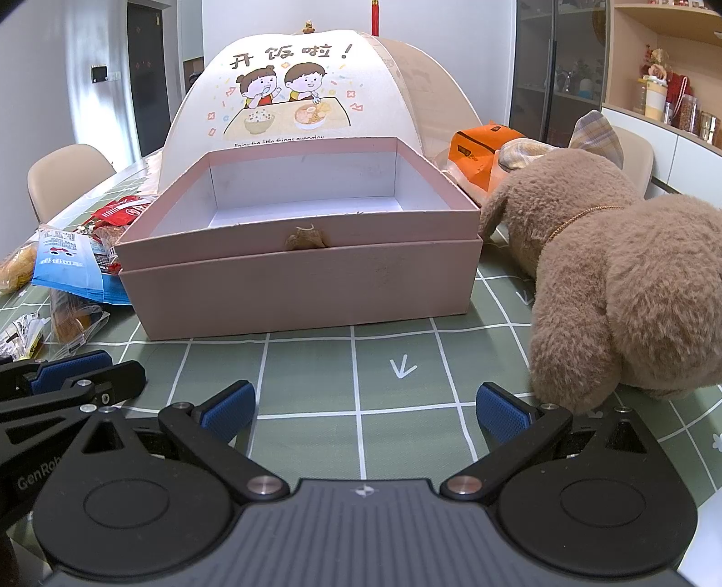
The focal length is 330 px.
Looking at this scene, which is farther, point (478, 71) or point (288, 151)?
point (478, 71)

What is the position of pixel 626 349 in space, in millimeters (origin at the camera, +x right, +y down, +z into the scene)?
(99, 20, 96)

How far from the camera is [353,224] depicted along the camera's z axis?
0.522 ft

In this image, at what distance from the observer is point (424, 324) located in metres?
0.196

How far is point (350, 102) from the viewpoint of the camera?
38.9cm

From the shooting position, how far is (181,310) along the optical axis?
0.170m

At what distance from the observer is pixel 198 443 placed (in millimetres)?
64

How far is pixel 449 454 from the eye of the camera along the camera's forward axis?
130mm

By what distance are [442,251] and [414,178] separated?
0.434 ft

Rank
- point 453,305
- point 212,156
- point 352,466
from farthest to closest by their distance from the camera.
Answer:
point 212,156 > point 453,305 > point 352,466

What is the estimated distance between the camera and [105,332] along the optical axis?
0.190m

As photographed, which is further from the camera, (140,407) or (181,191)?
(181,191)

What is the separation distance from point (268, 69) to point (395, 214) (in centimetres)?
38.3

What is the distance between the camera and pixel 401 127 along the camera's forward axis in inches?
15.26

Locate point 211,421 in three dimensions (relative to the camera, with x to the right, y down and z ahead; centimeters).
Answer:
(-4.6, 3.9, 9.2)

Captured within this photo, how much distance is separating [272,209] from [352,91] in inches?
8.07

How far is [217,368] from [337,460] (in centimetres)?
8.4

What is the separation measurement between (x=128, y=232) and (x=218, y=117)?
323 mm

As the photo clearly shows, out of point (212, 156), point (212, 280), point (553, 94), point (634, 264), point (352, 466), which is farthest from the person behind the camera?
point (553, 94)

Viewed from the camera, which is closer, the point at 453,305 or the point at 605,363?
the point at 605,363

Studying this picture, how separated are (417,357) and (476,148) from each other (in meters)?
0.302

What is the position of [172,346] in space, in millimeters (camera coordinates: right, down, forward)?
(-114, 31, 181)

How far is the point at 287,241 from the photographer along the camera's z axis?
0.158 meters
